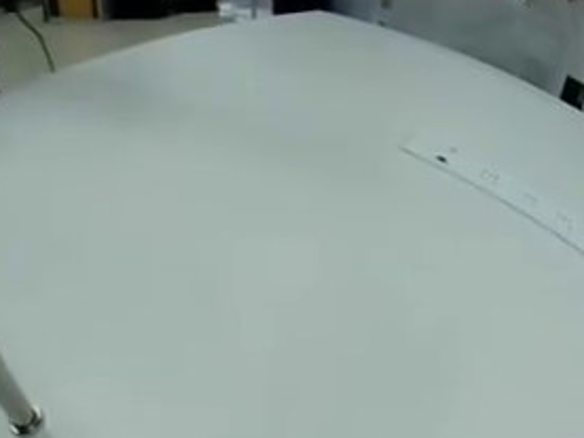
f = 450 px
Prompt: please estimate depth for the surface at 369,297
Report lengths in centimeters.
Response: 25.4 cm.

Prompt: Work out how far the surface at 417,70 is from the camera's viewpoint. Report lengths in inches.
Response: 28.1 in.

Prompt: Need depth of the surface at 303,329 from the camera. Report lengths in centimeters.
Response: 22.8 cm.

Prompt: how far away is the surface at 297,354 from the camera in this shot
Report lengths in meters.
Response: 0.214 m.

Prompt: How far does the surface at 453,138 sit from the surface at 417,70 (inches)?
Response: 10.9 in.

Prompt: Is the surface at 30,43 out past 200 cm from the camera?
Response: Yes.

